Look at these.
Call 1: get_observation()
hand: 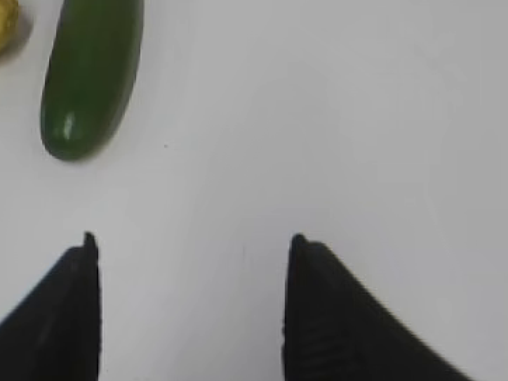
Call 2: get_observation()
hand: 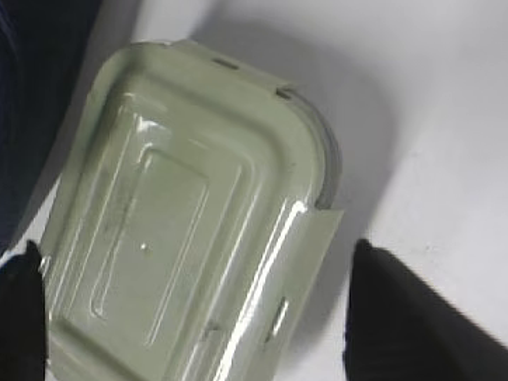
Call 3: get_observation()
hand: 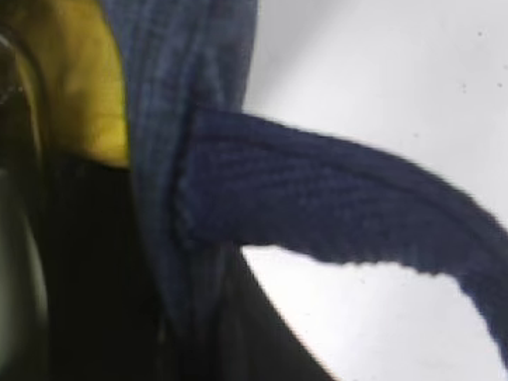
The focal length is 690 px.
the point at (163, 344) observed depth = 0.087 metres
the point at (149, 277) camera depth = 0.099 metres
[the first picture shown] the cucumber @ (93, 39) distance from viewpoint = 0.386 metres
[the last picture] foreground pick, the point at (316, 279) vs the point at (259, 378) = the point at (259, 378)
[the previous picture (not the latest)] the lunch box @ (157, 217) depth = 0.253 metres
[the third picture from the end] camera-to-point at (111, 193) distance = 0.387 metres
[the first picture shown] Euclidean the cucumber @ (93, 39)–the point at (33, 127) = 0.066 metres
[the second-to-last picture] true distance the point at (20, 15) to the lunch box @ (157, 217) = 0.099 metres
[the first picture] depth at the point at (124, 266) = 0.365 metres
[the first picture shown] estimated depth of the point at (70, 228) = 0.373 metres
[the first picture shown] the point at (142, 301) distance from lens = 0.356 metres
